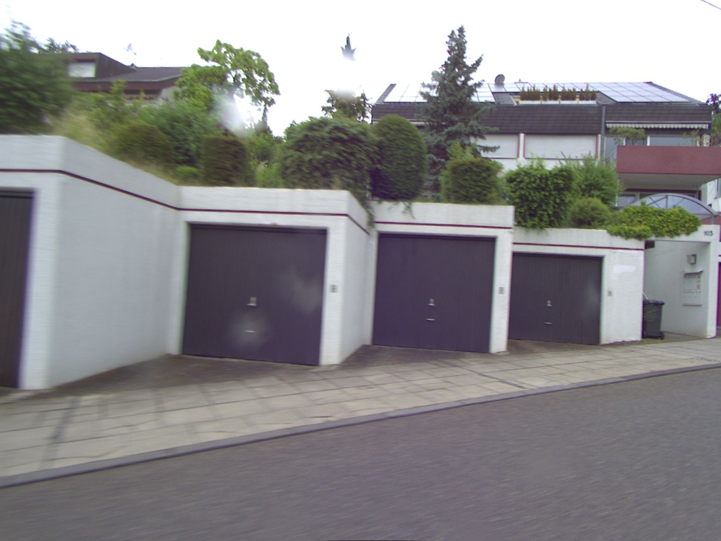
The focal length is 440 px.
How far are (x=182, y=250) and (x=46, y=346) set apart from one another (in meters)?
2.72

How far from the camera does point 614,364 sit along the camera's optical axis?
7.08m

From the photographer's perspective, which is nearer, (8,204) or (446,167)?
(8,204)

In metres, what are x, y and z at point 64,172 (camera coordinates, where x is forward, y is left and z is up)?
(5.42, 3.52, 1.12)

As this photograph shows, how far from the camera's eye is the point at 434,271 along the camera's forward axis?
9035mm

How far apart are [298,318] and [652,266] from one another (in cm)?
1309

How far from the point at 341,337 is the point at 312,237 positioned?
166 centimetres

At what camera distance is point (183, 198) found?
753 centimetres

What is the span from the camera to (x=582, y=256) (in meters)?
11.0

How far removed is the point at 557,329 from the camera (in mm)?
10992

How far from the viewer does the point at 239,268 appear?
24.5 feet

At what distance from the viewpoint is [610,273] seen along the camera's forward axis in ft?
35.1

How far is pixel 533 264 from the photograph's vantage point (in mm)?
11189

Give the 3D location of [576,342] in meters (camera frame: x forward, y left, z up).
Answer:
(9.72, -4.83, -1.55)

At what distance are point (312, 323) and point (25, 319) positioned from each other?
365cm

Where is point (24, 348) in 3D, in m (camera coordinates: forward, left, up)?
(5.18, 3.82, -0.85)

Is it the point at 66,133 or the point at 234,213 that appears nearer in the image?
the point at 66,133

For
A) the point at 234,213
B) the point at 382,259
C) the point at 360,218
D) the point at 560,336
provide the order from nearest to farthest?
the point at 234,213 < the point at 360,218 < the point at 382,259 < the point at 560,336

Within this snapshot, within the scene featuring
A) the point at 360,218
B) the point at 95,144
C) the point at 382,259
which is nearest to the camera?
the point at 95,144

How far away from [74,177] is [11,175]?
0.61 meters

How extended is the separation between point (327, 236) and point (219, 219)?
6.25ft

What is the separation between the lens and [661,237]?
11.9m

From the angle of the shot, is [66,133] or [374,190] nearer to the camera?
[66,133]
